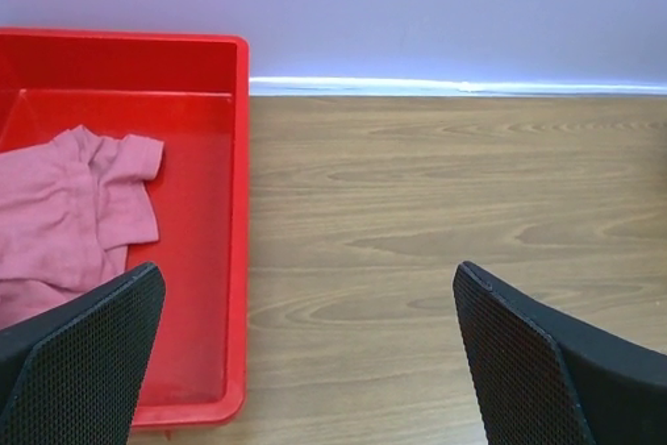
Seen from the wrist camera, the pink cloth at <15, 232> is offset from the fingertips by 0.259m to the left.
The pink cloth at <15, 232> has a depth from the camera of 0.434m.
